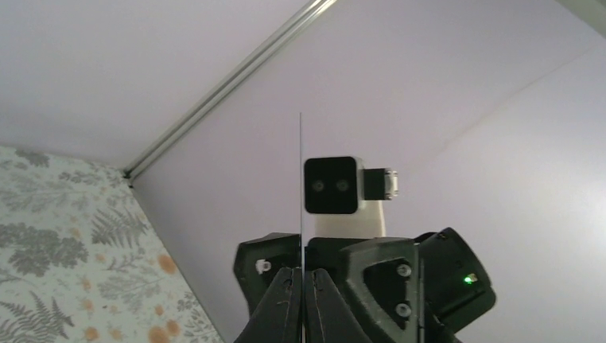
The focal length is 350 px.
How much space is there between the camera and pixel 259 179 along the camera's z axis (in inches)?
30.74

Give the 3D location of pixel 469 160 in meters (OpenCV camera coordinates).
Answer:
(0.333, -0.022, 0.690)

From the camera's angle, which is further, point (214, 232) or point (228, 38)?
point (214, 232)

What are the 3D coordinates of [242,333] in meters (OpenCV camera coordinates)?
(-0.011, 0.028, 0.060)

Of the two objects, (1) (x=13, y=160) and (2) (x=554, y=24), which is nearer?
(1) (x=13, y=160)

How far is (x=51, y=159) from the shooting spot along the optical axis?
625 millimetres

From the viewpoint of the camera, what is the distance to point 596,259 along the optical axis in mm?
627

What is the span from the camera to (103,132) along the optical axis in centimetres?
68.3

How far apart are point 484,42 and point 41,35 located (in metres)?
0.779

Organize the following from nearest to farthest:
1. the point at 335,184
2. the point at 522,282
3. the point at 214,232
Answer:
the point at 335,184
the point at 522,282
the point at 214,232

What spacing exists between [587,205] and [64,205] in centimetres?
93.2

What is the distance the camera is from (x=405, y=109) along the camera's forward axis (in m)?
0.727

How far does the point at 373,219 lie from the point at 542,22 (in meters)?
0.708

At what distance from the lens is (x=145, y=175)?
2.775 feet

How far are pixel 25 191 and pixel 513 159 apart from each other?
0.860m

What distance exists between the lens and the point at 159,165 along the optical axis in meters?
0.841

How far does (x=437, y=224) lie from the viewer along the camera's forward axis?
2.267ft
